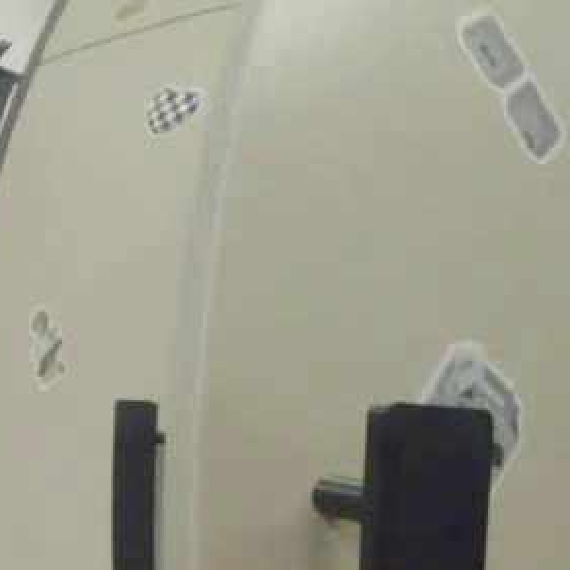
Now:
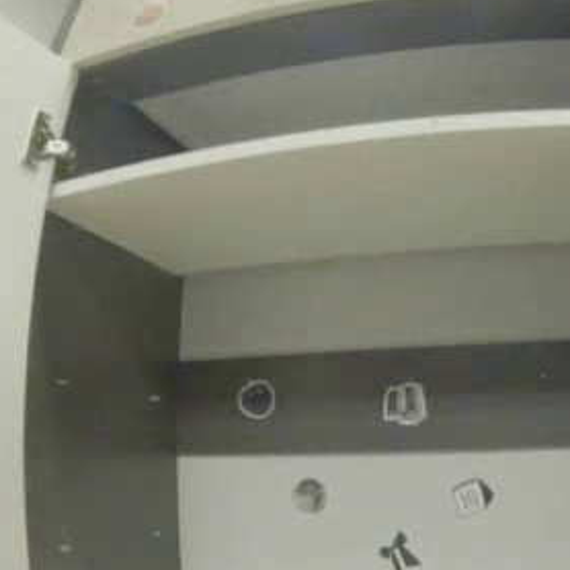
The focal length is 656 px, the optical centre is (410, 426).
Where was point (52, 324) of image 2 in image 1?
hidden
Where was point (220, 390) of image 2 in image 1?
hidden
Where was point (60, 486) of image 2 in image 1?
hidden
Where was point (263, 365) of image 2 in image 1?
hidden
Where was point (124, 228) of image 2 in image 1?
hidden
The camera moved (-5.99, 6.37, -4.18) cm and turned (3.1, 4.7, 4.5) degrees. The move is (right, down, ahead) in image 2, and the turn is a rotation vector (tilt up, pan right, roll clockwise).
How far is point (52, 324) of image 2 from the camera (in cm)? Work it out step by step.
In image 1: hidden, so can't triangulate
Estimated depth: about 52.0 cm
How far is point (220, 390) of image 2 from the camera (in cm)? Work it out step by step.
In image 1: hidden, so can't triangulate
Estimated depth: about 74.5 cm
